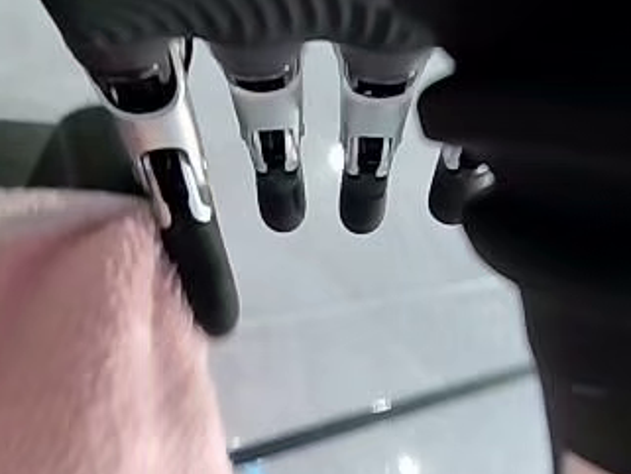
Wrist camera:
How far is the spot at (67,120) from the spot at (158,183) in cm? Roughly is fine.
4cm

How far from the camera would you say the spot at (81,118) is in cm? Roughly is fine.
16cm

What depth does the camera see the spot at (201,197) at in cm? Roughly is fine.
15cm

farther from camera: the spot at (158,183) or the spot at (476,225)?
The spot at (158,183)

